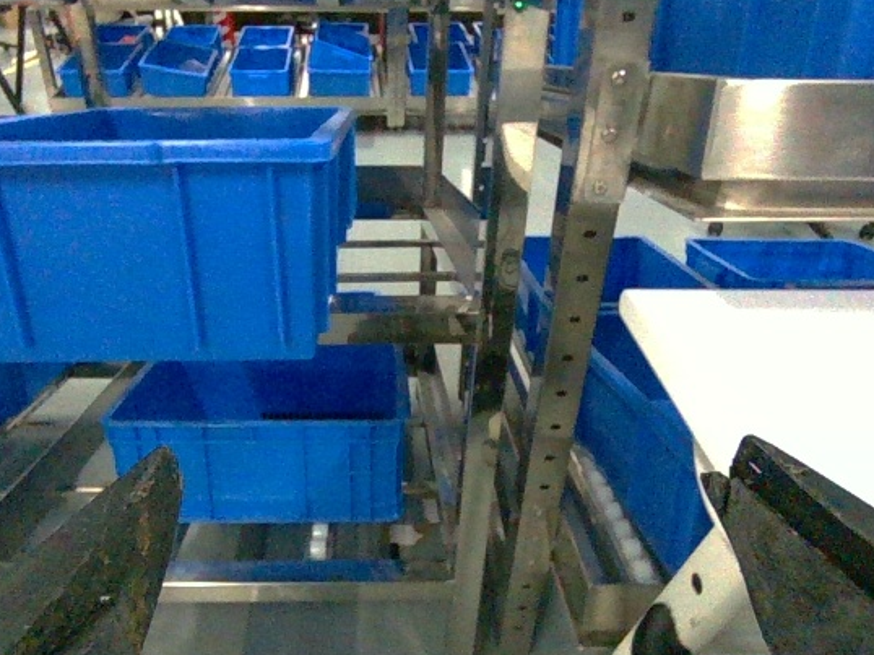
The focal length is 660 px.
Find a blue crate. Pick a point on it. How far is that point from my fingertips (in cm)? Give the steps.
Where the fingertips would meet: pixel (455, 474), depth: about 10.0 cm
Blue crate: pixel (276, 441), depth: about 90.6 cm
Ahead = object depth - fingertip depth = 90.6 - 10.0 = 80.6 cm
Right of the fingertips: about -17.6 cm
Down from the fingertips: about 13.7 cm
Straight-line distance = sqrt(ahead^2 + right^2 + down^2) = sqrt(80.6^2 + (-17.6)^2 + 13.7^2) = 83.6 cm
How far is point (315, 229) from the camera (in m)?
0.498
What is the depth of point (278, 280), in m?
0.490
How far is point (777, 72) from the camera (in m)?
0.522
